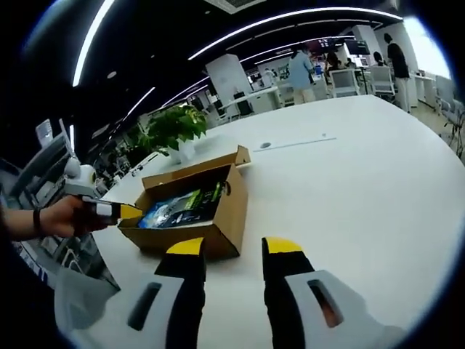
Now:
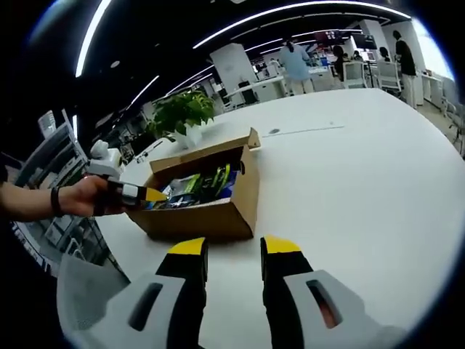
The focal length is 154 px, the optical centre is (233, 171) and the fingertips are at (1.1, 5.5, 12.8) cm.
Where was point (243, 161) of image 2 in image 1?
[228, 181]
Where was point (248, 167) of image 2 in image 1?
[235, 187]
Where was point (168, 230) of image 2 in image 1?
[159, 246]
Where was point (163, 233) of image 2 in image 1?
[155, 248]
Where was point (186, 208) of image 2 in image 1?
[173, 228]
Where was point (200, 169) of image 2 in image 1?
[195, 185]
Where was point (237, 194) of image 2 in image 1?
[220, 216]
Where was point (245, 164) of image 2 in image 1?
[231, 184]
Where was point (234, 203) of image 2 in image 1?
[217, 225]
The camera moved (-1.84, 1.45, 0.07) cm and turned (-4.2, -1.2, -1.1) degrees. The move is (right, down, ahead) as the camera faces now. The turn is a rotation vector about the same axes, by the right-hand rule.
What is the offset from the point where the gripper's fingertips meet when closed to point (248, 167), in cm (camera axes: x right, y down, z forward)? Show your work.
In image 1: (235, 187)
Lens distortion: small
With the camera's turn undone = (235, 187) rotated by (4.2, 1.2, 1.1) degrees = (238, 176)
Parallax in x = 238 − 248 = -10 px
Pixels from centre = 238 − 233 = 5 px
Depth = (focal length × move right − pixels from centre × move ahead) ÷ parallax = (154 × (-1.84) − 5 × 0.07) ÷ (-10) = (-283.36 − 0.35) ÷ (-10) = -283.71 ÷ (-10) = 28.4 cm
Right of the camera ≈ 2.9 cm
Down from the camera ≈ -0.8 cm
From the fingertips = (right, down, depth) − fingertips = (2.9, -0.8, 28.4) − (1.1, 5.5, 12.8) = (1.8, -6.3, 15.6) cm
Between the fingers? no
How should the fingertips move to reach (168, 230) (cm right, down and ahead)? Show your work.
In image 1: (159, 246)
Lens distortion: too large to triangulate
Depth ≈ 27.7 cm
Right of the camera ≈ -13.2 cm
Down from the camera ≈ 11.9 cm
From the fingertips = (right, down, depth) − fingertips = (-13.2, 11.9, 27.7) − (1.1, 5.5, 12.8) = (-14.3, 6.4, 14.9) cm
Between the fingers? no
